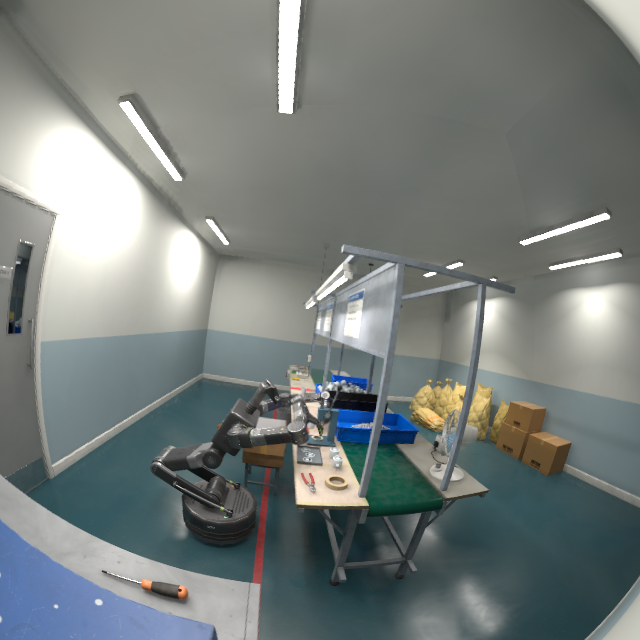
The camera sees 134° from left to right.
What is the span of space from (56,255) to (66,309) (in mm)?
440

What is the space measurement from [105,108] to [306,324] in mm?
5281

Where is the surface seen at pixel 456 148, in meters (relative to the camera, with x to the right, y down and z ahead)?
(0.918, -1.153, 1.433)

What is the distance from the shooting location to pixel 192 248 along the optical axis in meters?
4.094

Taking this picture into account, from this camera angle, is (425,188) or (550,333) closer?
(425,188)

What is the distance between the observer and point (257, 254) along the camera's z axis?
5.475 meters

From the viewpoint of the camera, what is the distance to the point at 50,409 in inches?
50.58

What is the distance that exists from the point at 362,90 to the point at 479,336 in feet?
4.682

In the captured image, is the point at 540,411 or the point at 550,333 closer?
the point at 540,411

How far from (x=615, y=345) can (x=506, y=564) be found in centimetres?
279.9

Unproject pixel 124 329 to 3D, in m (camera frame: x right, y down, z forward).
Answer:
(-2.102, 0.102, 2.430)

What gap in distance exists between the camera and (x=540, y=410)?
2.850 meters

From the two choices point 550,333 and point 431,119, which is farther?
point 550,333

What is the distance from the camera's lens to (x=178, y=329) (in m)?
4.038

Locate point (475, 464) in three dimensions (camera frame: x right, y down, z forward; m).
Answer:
(2.005, 1.864, 2.801)

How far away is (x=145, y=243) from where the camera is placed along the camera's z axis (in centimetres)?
259.7

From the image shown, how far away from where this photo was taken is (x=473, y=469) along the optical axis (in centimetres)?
266.5

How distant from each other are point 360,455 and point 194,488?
1.056m

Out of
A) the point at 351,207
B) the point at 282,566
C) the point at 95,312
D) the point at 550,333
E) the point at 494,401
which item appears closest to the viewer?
the point at 282,566

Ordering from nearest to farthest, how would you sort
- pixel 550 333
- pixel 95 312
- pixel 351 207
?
pixel 95 312 → pixel 351 207 → pixel 550 333

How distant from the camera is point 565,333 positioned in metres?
2.791

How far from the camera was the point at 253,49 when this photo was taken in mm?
858

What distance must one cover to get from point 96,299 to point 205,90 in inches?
75.70
